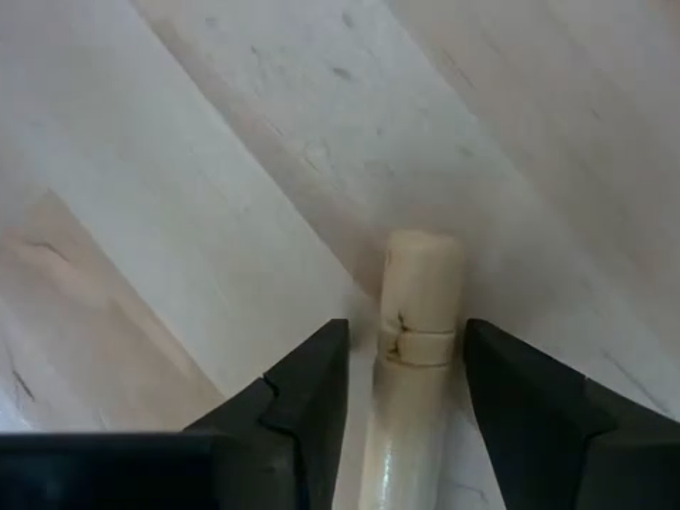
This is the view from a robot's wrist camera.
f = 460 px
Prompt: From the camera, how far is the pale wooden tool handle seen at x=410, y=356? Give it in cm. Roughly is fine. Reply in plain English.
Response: The z-distance from the camera to the pale wooden tool handle seen at x=410, y=356 is 10 cm.

